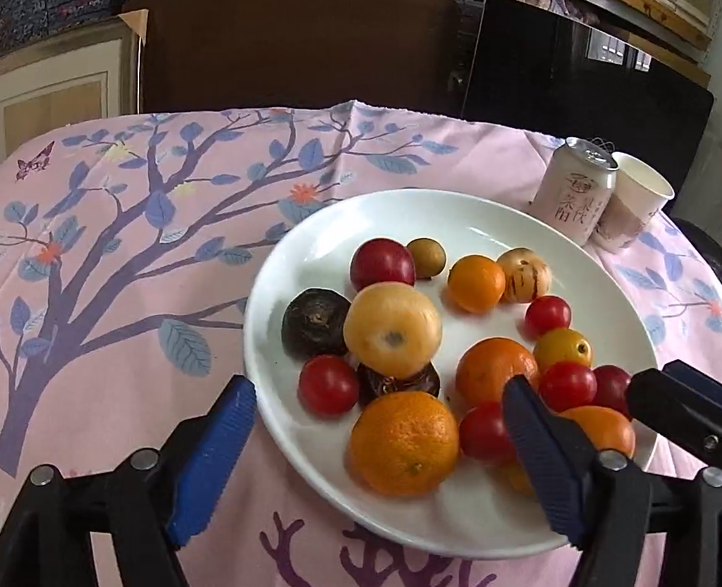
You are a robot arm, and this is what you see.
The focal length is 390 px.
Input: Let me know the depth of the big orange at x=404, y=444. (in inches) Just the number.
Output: 5.5
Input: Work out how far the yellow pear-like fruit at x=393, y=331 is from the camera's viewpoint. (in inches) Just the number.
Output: 6.3
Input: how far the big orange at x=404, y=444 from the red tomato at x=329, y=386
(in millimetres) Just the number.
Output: 48
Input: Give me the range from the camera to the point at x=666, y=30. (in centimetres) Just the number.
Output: 76.3
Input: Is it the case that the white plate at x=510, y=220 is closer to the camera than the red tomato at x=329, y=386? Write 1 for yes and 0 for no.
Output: 0
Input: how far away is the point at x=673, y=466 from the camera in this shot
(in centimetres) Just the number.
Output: 17.9
